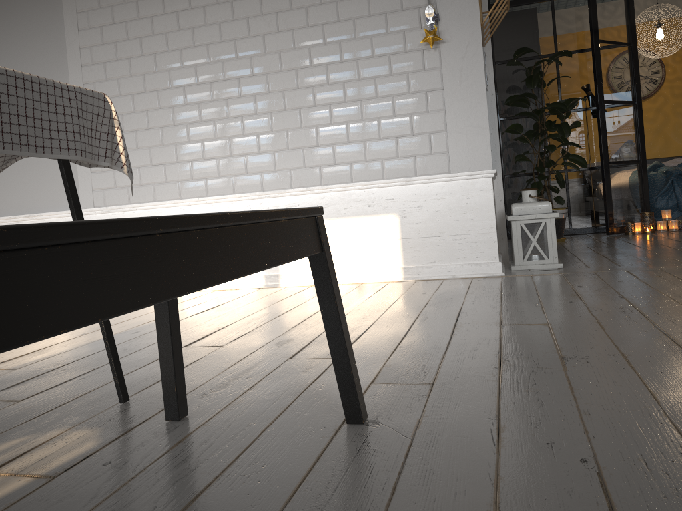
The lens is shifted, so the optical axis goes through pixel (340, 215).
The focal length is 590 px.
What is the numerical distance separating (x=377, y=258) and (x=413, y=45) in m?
1.25

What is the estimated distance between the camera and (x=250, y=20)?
363cm

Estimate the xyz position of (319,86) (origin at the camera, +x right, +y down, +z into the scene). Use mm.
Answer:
(-130, -770, 3530)

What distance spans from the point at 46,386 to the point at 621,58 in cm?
548

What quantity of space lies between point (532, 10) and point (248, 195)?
3.81 m

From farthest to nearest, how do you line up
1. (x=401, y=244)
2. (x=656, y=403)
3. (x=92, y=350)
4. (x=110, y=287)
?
(x=401, y=244) > (x=92, y=350) > (x=656, y=403) > (x=110, y=287)

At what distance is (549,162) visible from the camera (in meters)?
5.08

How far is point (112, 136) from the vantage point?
1445 millimetres

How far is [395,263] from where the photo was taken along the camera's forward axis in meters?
3.46

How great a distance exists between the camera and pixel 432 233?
3.40 meters

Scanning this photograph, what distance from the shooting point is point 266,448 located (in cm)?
114

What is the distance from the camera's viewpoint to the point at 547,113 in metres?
5.83

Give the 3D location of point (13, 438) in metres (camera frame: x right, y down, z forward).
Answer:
(-0.73, 0.50, 1.31)

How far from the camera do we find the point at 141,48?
3841 mm

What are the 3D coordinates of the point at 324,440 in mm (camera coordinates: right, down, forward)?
(-33, 440, 1149)

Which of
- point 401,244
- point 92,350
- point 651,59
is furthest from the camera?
point 651,59

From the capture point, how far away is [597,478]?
2.98 feet

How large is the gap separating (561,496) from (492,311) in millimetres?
1452

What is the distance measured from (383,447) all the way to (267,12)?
3.06 metres

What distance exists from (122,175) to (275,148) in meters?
1.09

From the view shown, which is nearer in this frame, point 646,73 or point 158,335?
point 158,335

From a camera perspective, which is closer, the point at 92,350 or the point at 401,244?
the point at 92,350

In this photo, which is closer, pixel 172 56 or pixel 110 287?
pixel 110 287
